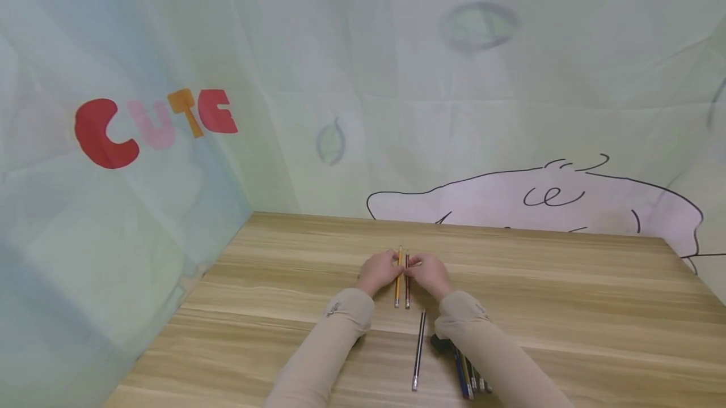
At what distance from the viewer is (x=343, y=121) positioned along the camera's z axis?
549 millimetres

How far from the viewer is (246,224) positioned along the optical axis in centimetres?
70.2

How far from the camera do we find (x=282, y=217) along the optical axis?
0.71 m

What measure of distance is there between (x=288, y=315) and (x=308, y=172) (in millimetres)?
338

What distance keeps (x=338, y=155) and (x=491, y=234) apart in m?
0.41

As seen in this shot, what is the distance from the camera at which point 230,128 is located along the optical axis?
1.926ft

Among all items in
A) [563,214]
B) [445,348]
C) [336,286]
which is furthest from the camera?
[563,214]

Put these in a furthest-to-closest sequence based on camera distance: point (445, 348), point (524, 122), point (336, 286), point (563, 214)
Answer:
1. point (563, 214)
2. point (336, 286)
3. point (524, 122)
4. point (445, 348)

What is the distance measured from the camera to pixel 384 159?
59.1 cm

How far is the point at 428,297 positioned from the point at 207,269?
1.525 feet

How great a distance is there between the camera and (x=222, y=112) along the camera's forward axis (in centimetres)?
56.5

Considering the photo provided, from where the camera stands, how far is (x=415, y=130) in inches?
21.02

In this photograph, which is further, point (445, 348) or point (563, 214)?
point (563, 214)

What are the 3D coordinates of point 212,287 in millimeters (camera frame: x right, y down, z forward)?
(-329, 188, 564)

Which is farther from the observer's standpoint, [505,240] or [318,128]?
[505,240]

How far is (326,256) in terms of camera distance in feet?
2.01

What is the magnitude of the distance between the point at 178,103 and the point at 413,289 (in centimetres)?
57.3

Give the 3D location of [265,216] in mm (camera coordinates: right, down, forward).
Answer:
(-281, 35, 716)

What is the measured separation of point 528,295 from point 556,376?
0.14 metres

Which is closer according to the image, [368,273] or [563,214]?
[368,273]

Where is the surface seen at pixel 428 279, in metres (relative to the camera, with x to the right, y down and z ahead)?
(0.094, 0.145, 0.481)

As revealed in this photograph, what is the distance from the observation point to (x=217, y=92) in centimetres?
53.6

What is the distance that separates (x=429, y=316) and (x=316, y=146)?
436 mm
